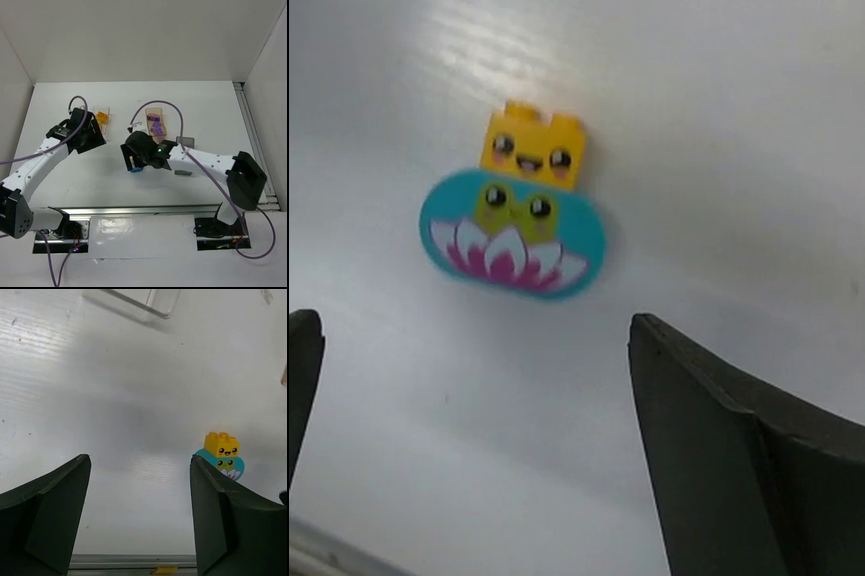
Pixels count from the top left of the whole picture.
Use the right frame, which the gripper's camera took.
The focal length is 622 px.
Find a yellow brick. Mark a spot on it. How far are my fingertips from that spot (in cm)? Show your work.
Where the fingertips would meet: at (472, 328), depth ≈ 14.9 cm
Yellow brick: at (534, 145), depth ≈ 20.0 cm
Forward = object depth - fingertip depth = 20.0 - 14.9 = 5.1 cm
Right of the fingertips ≈ 1.8 cm
Down from the fingertips ≈ -5.2 cm
Distance = √(forward² + right² + down²) = √(5.1² + 1.8² + (-5.2)²) = 7.5 cm
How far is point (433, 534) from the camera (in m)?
0.268
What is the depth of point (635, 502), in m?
0.253
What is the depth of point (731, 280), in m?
0.230
